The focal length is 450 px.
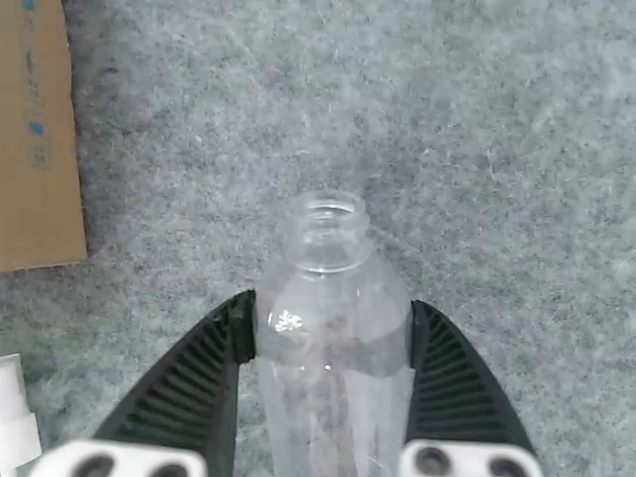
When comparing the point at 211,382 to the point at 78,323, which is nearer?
the point at 211,382

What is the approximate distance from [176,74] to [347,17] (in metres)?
0.080

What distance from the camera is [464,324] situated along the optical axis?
0.202 m

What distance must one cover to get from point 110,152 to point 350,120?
0.106 m

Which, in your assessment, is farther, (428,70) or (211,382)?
(428,70)

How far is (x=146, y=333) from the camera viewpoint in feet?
0.642

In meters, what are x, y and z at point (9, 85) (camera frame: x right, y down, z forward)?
(-0.105, -0.050, 0.147)

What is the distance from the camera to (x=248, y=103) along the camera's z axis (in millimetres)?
200

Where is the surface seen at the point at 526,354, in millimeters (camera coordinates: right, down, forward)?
(90, 52, 203)

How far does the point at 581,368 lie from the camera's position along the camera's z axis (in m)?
0.204

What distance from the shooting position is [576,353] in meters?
0.204

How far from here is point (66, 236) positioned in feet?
0.568

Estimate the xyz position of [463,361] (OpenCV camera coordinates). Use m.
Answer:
(0.031, 0.028, 0.104)

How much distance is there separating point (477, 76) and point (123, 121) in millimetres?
159

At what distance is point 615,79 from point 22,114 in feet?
0.804

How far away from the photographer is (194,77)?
7.84 inches

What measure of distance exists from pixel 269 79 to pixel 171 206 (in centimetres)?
7.1

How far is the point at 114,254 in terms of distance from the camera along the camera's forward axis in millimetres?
196

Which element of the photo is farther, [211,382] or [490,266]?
[490,266]

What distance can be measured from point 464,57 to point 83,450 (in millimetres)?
203

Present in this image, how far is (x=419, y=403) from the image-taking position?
3.62 inches
